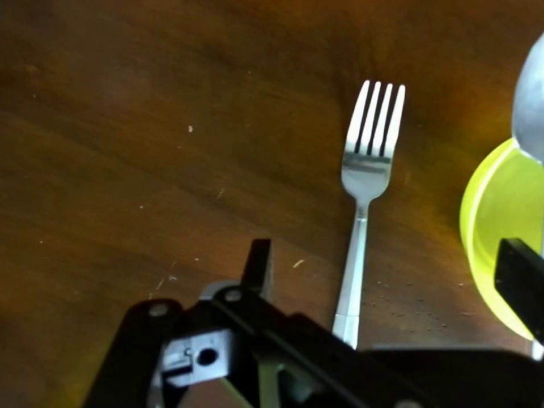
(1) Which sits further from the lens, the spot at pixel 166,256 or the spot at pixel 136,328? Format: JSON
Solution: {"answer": "spot at pixel 166,256"}
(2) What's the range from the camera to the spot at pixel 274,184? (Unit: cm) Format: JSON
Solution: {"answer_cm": 23.9}
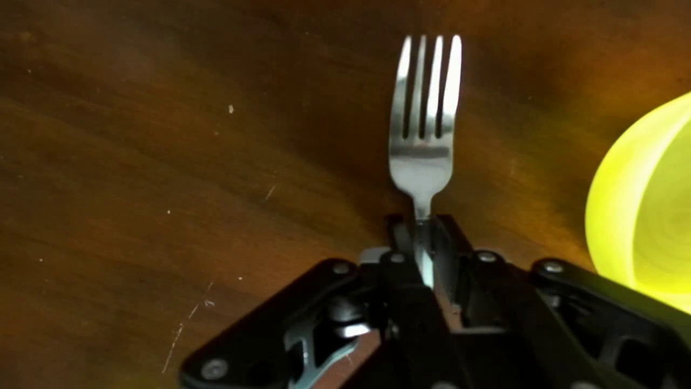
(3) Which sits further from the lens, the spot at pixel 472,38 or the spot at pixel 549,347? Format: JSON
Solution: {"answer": "spot at pixel 472,38"}
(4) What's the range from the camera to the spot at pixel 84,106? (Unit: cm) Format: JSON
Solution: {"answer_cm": 17.1}
